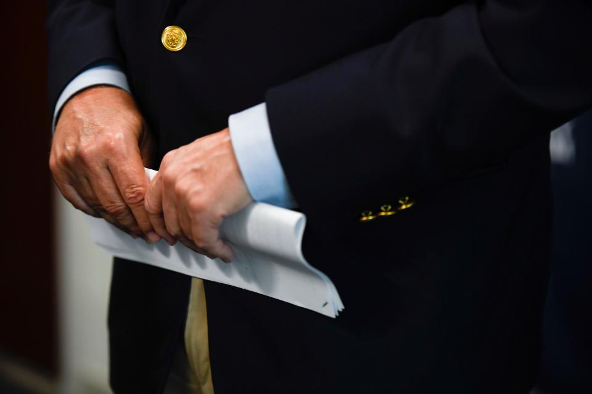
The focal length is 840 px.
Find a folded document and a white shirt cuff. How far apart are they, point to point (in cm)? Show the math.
Folded document: pixel (250, 263), depth ≈ 69.9 cm
White shirt cuff: pixel (259, 157), depth ≈ 64.9 cm
Offset in the image plane ≈ 8.7 cm
Depth offset = 69.9 - 64.9 = 5.0 cm
Straight-line distance = sqrt(offset in the image plane^2 + depth offset^2) = sqrt(8.7^2 + 5.0^2) = 10.0 cm
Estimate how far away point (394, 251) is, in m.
0.706
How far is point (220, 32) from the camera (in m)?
0.711
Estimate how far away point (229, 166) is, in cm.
65.8
